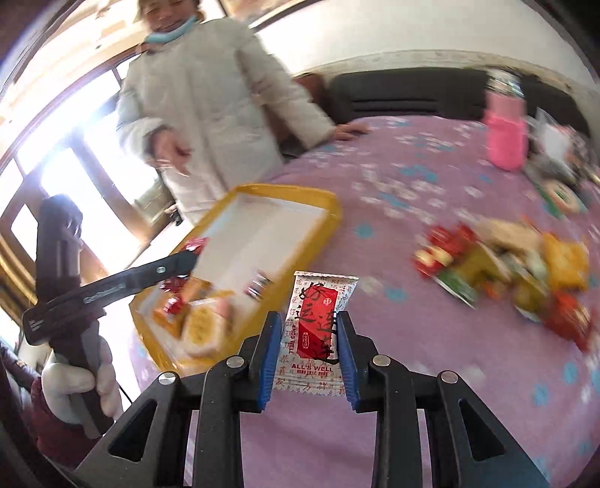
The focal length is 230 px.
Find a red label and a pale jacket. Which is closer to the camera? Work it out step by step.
Red label: at (315, 321), depth ≈ 11.0 cm
Pale jacket: at (197, 85), depth ≈ 38.8 cm
Compare the depths: 11.0 < 38.8
Answer: red label
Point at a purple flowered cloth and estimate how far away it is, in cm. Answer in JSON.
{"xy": [419, 172], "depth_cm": 32.6}
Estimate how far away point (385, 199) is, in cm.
33.0
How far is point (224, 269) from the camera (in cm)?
33.5
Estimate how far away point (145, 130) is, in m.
0.307
